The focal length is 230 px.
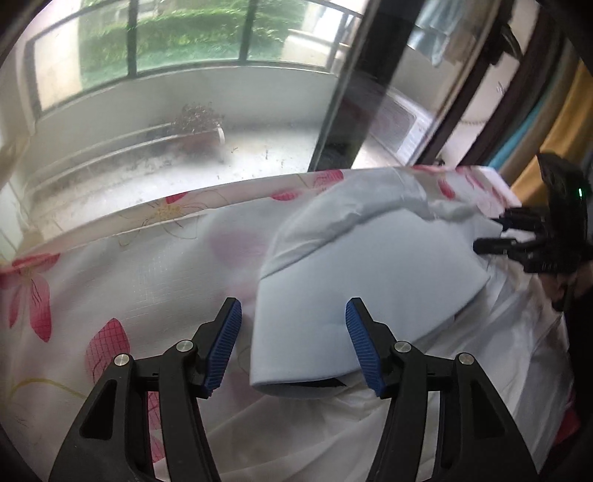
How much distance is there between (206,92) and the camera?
0.244 m

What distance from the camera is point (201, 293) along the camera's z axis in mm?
127

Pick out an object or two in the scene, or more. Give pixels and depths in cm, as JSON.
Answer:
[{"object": "flowered sheet", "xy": [111, 282], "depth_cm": 11.0}]

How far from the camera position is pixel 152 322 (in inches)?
4.24

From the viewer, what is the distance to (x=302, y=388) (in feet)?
0.346

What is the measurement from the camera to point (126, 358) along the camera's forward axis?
0.065 m

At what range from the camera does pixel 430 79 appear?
26.4 cm

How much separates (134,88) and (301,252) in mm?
302

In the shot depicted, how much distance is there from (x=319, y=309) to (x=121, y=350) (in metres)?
0.120

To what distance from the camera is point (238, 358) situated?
11.2 cm

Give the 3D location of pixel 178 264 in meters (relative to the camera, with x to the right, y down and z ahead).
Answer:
(-0.073, 0.013, 0.132)

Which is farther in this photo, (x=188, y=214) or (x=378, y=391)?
(x=188, y=214)

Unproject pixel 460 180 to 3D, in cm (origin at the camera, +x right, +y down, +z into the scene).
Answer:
(30.2, -11.6, 32.1)

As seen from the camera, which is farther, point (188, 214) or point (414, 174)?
point (414, 174)

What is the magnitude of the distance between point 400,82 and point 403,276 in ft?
1.023

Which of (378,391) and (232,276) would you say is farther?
(232,276)

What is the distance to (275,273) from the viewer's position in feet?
0.466

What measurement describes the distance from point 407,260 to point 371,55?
0.245 m
